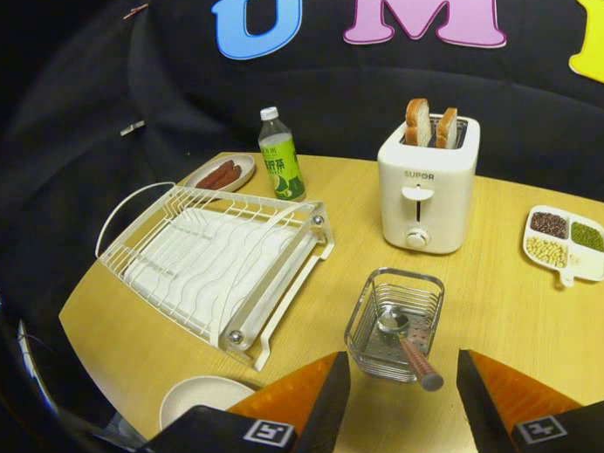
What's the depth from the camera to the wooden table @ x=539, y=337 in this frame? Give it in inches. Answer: 8.1
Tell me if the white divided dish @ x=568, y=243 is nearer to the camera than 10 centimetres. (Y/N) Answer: N
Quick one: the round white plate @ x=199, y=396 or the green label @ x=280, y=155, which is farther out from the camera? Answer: green label
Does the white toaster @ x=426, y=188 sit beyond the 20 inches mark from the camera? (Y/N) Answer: N
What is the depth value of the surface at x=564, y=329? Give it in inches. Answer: 7.7
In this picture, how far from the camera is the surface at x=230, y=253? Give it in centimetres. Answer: 47.2
